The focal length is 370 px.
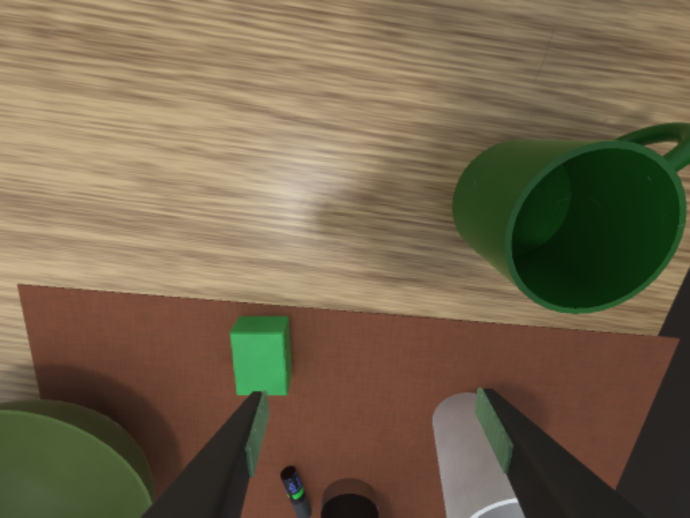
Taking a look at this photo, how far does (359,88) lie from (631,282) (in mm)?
183

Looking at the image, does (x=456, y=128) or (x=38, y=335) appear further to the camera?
(x=38, y=335)

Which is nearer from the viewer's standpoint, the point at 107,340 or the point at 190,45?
the point at 190,45

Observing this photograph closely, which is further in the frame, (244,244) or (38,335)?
(38,335)

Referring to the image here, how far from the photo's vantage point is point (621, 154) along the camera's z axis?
17.1cm

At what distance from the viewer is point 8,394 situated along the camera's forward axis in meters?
0.300

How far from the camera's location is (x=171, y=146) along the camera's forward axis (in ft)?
0.783

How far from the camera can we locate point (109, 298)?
271 mm

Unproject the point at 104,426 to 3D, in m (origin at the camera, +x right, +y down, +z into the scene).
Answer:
(-0.172, 0.120, 0.261)

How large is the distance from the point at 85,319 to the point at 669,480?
31.48 inches

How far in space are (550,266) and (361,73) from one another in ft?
0.549

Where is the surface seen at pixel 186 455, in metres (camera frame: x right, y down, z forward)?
(-0.137, 0.170, 0.318)

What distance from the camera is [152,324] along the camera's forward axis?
0.278 meters

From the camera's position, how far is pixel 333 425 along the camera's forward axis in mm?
308

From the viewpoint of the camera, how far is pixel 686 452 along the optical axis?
0.537 m

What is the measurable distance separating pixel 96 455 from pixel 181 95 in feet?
0.995

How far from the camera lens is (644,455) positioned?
0.602 metres
